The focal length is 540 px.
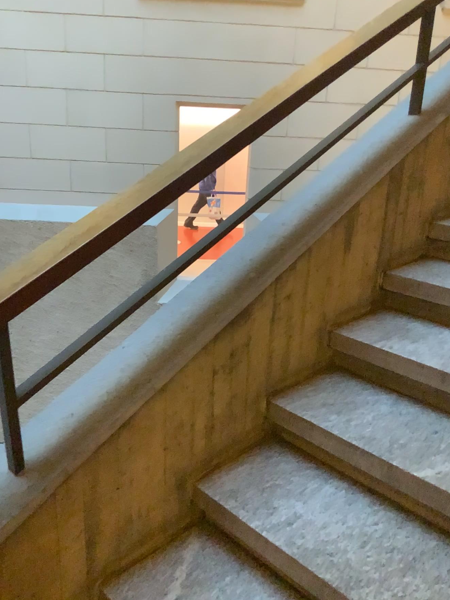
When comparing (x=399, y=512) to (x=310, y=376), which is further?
(x=310, y=376)

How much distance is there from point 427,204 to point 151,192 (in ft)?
4.37

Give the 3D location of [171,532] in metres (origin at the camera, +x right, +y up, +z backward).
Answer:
(-0.15, -0.67, -1.56)

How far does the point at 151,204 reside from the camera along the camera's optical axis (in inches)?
51.1

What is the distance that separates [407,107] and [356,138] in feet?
0.94

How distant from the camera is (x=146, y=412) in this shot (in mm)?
1386

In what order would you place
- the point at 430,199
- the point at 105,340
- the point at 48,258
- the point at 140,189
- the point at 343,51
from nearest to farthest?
the point at 48,258, the point at 140,189, the point at 105,340, the point at 343,51, the point at 430,199

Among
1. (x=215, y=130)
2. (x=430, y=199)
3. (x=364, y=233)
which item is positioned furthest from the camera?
(x=430, y=199)

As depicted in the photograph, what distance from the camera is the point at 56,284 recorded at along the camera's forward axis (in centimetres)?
116

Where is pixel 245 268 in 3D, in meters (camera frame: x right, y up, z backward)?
(0.06, 0.09, -1.66)

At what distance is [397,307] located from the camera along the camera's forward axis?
81.2 inches

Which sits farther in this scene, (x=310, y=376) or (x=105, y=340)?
(x=310, y=376)

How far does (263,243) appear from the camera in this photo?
175 cm

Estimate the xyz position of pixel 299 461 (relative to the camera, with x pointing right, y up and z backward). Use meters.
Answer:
(0.23, -0.49, -1.67)

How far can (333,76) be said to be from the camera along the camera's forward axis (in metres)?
1.68

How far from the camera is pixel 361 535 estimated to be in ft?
4.57

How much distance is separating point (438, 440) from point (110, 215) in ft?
3.57

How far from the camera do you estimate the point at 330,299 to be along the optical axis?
73.9 inches

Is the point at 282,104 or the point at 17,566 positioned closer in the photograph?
the point at 17,566

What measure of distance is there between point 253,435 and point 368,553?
517mm

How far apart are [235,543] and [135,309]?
0.71m

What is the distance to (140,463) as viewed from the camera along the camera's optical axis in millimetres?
1410

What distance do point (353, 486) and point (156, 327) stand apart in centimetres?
73
